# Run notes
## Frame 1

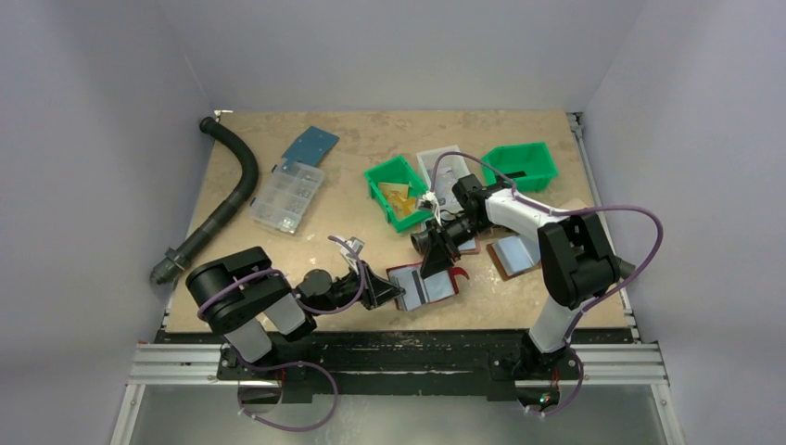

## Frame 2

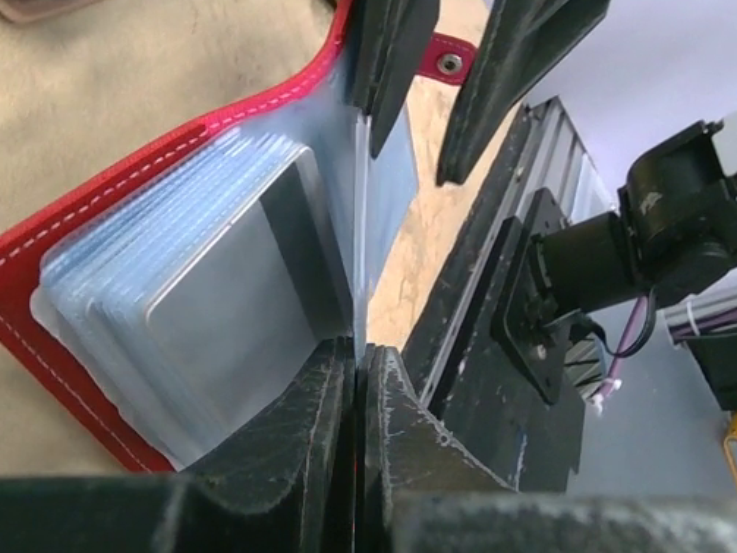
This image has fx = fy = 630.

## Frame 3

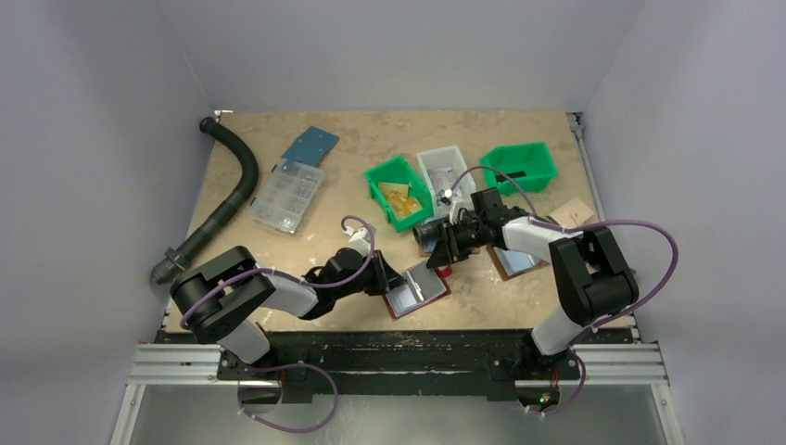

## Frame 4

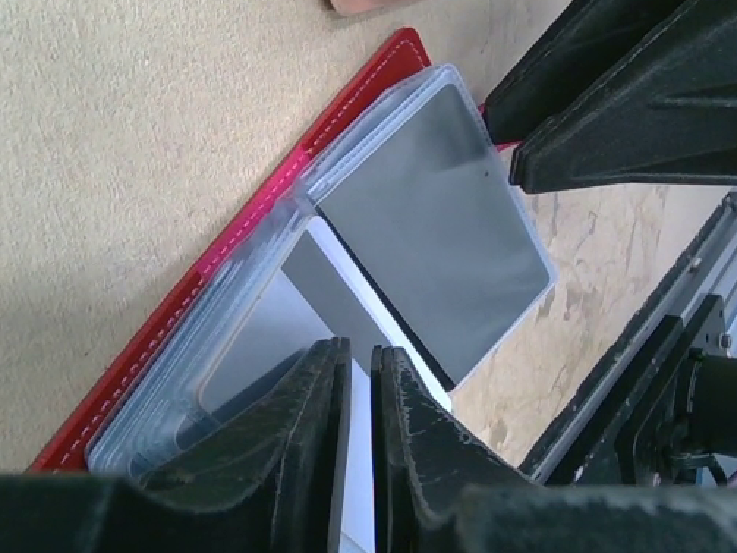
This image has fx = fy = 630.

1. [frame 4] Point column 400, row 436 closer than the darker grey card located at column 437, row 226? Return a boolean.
True
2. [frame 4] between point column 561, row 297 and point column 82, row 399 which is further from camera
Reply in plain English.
It's point column 561, row 297.
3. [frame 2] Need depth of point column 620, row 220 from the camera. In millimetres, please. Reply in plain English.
417 millimetres or so.
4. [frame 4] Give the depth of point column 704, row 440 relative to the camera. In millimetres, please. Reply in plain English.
It's roughly 387 millimetres from the lens.
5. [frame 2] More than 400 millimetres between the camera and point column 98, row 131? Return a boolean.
False
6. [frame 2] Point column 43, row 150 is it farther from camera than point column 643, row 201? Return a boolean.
False
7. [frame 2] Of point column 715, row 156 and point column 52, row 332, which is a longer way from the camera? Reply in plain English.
That would be point column 715, row 156.
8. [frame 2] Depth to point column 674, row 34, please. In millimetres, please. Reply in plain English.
Approximately 596 millimetres.
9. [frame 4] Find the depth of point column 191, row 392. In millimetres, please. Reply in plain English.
Point column 191, row 392 sits about 126 millimetres away.
